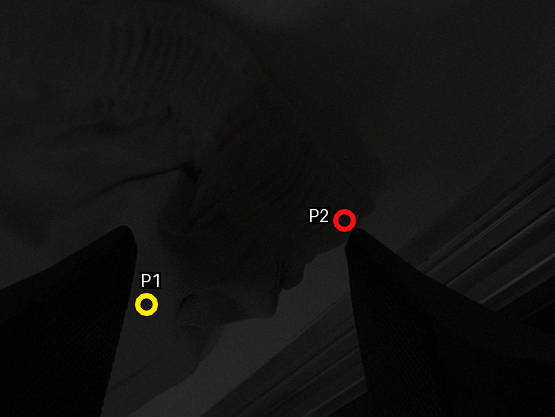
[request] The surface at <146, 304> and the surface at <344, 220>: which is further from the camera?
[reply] surface at <146, 304>
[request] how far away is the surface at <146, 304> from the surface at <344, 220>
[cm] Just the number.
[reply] 10.6
